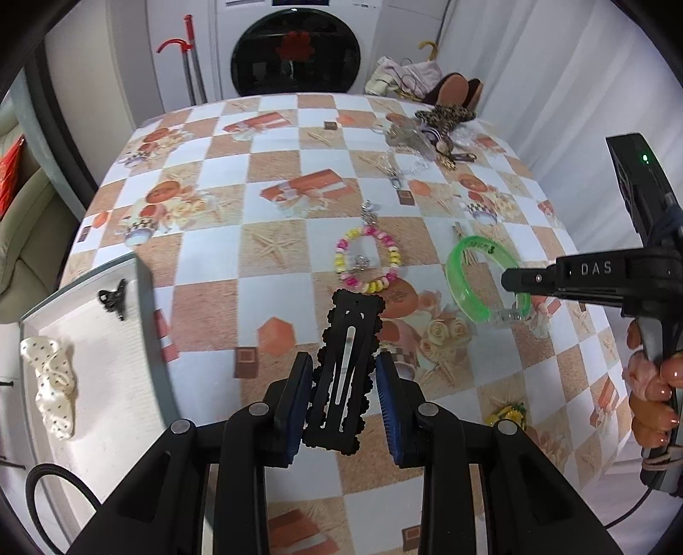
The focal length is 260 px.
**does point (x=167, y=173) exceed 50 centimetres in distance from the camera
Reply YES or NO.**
NO

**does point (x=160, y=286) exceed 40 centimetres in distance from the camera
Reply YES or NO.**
NO

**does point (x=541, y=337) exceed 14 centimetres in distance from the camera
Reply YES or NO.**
YES

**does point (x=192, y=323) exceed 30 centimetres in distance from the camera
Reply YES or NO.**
NO

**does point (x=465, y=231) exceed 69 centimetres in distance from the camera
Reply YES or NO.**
NO

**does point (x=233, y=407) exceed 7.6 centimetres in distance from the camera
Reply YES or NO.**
YES

